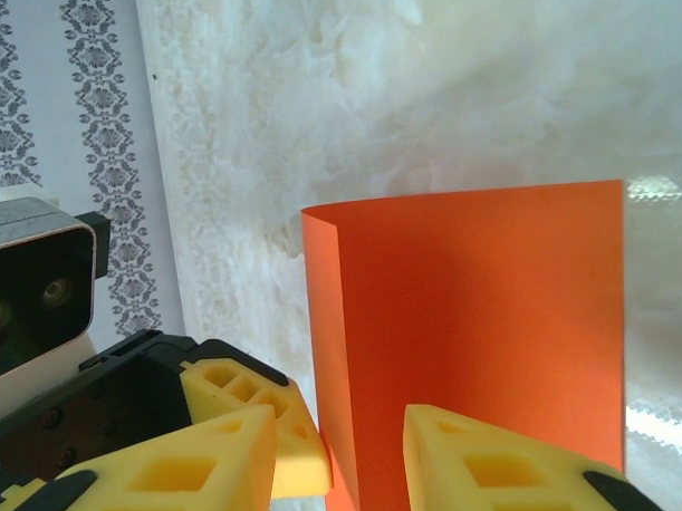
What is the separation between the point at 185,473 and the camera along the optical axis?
7.0 cm

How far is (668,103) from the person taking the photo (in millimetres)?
86

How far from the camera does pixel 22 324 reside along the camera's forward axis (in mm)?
113

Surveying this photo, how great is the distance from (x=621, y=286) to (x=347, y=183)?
0.122 m

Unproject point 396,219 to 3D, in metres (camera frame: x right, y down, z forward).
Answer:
(0.013, -0.008, 0.099)

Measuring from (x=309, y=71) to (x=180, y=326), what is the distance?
0.595 meters

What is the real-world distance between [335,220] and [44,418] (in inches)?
4.02

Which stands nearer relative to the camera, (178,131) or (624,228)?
(624,228)

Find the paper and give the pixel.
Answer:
(483, 323)

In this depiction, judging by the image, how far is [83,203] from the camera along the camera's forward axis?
648 millimetres

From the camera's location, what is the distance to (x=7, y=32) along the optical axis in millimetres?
600

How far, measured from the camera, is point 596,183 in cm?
9.9

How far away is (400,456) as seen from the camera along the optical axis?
0.097 metres

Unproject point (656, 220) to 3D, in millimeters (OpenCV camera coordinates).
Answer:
(66, -7, 91)

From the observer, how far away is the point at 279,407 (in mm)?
139

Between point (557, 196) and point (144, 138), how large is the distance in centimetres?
68.8

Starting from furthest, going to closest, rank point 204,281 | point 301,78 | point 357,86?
point 204,281 > point 301,78 > point 357,86

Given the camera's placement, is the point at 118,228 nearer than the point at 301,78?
No
